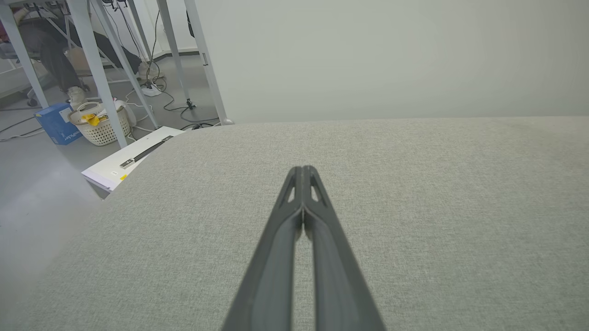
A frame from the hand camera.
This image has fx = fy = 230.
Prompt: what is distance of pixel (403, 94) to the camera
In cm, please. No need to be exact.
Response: 55

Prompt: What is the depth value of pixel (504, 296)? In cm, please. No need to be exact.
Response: 17

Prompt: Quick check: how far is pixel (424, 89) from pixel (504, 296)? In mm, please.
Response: 487

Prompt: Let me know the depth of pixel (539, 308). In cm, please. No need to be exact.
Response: 17

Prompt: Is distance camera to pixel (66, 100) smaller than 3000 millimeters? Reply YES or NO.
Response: YES

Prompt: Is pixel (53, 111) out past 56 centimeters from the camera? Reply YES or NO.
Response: YES

